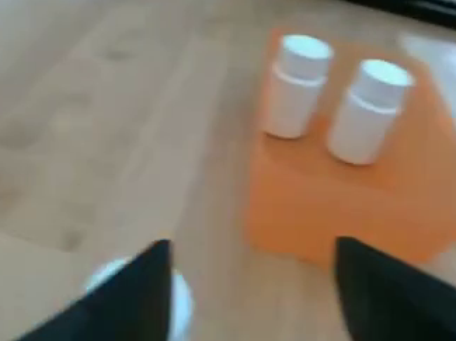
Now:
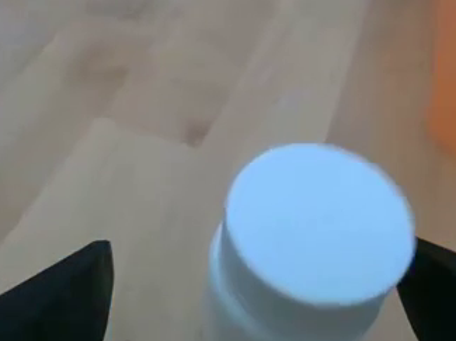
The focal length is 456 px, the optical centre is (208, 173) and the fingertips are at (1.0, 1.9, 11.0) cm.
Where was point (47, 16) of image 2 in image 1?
out of view
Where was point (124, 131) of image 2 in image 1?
[15, 242]
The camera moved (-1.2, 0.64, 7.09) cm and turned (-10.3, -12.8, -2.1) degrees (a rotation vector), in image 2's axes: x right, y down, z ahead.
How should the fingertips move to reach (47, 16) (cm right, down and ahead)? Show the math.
Match in image 1: out of view, so can't triangulate
Depth by eye ≈ 23.5 cm
Right of the camera = (x − centre x) × depth ÷ focal length = (47 − 208) × 23.5 ÷ 456 = -8.3 cm
Down from the camera = (y − centre y) × depth ÷ focal length = (16 − 173) × 23.5 ÷ 456 = -8.1 cm
Offset = (right, down, depth) − fingertips = (-8.3, -8.1, 23.5) − (1.0, 1.9, 11.0) = (-9.3, -10.0, 12.5) cm
Is that point where the fingertips would close? no
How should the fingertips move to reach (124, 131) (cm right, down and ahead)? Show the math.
Match in image 1: (15, 242)
Lens distortion: small
With the camera's turn undone = (15, 242) rotated by (10.3, 12.8, 2.1) degrees = (127, 153)
Shift in y = 153 − 131 = 22 px
Pixels from centre = 153 − 173 = -20 px
Depth = (focal length × move down − pixels from centre × move ahead) ÷ shift = (456 × 0.64 − (-20) × 7.09) ÷ 22 = (291.84 − (-141.8)) ÷ 22 = 433.64 ÷ 22 = 19.7 cm
Right of the camera = (x − centre x) × depth ÷ focal length = (124 − 208) × 19.7 ÷ 456 = -3.6 cm
Down from the camera = (y − centre y) × depth ÷ focal length = (131 − 173) × 19.7 ÷ 456 = -1.8 cm
Offset = (right, down, depth) − fingertips = (-3.6, -1.8, 19.7) − (1.0, 1.9, 11.0) = (-4.6, -3.7, 8.7) cm
Is that point where the fingertips would close? no
